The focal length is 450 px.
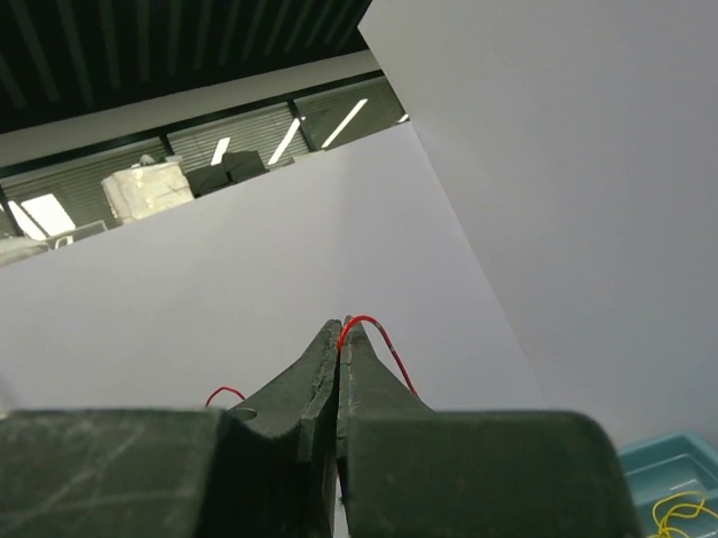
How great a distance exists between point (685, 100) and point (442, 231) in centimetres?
56.3

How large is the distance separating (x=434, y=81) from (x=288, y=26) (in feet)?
8.57

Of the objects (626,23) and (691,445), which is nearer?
(626,23)

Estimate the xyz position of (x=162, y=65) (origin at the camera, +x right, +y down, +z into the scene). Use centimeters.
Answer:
(-131.7, -135.9, 300.2)

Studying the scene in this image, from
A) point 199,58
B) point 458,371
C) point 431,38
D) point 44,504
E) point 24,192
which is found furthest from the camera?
point 199,58

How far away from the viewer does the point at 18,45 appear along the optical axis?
2494mm

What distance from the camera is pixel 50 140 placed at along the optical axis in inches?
108.21

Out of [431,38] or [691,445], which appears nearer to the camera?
[691,445]

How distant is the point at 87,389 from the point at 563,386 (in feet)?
3.38

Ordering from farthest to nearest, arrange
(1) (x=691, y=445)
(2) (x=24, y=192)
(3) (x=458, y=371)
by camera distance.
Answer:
(2) (x=24, y=192) > (3) (x=458, y=371) > (1) (x=691, y=445)

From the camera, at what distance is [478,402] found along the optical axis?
1.09 meters

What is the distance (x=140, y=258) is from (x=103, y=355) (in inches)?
7.49

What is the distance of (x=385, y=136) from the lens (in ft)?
3.55

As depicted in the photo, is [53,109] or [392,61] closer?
[392,61]

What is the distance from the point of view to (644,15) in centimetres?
63.4

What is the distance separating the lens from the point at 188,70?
121.30 inches

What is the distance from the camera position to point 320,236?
988 mm

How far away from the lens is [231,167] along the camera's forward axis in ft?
7.14

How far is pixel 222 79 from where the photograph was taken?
3171 mm

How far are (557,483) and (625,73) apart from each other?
827mm

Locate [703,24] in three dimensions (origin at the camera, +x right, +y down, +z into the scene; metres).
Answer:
(0.449, -0.318, 0.584)

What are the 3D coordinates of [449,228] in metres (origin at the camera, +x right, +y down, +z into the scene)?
(0.224, -0.100, 1.121)

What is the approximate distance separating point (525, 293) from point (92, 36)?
292.2 centimetres
